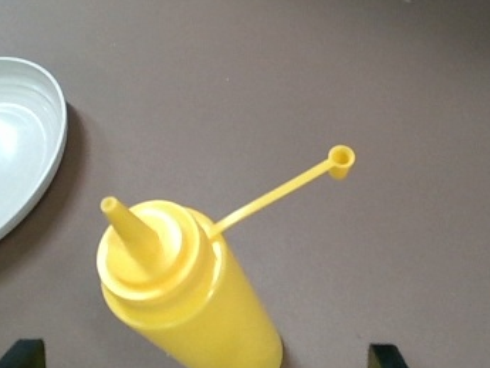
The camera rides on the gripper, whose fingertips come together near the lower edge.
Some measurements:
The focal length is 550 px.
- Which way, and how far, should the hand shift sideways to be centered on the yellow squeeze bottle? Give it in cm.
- left: 1.2 cm
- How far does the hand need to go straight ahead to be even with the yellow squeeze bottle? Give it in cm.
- 1.8 cm
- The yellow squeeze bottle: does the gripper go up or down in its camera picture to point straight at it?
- up
